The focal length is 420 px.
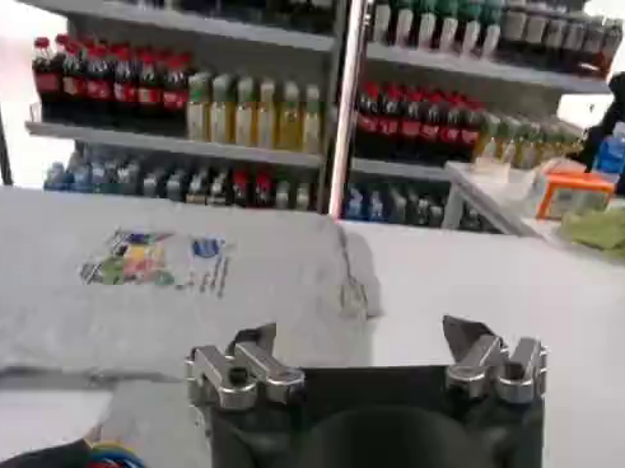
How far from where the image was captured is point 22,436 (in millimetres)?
284

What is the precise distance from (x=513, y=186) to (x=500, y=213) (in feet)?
0.753

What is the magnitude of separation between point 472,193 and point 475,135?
17.80 inches

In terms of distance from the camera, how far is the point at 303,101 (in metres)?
1.392

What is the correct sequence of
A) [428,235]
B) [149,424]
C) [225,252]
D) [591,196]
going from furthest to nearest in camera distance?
[591,196] > [428,235] > [225,252] > [149,424]

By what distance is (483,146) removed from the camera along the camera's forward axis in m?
1.419

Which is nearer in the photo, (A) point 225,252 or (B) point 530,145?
(A) point 225,252

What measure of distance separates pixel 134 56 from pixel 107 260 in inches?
42.03

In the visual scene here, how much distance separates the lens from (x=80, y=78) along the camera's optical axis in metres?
1.316

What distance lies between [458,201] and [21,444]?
1200 millimetres

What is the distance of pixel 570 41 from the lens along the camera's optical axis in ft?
4.315

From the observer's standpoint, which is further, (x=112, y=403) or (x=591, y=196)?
(x=591, y=196)

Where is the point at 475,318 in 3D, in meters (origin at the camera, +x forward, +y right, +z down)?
(0.464, 0.186, 0.097)

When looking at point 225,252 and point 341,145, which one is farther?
point 341,145

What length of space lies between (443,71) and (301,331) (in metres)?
1.465

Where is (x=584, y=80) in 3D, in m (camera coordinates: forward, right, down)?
(1.345, 0.923, -0.521)

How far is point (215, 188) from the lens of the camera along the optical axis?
144.9 centimetres

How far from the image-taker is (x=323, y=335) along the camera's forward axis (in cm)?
40.8

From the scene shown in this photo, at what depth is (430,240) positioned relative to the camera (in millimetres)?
660

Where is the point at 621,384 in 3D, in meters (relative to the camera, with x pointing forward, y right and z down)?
(0.377, 0.301, 0.147)

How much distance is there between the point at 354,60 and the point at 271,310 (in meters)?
0.935

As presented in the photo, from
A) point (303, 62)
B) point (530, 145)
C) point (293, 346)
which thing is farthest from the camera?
point (303, 62)

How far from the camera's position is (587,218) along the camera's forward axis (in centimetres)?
73.2
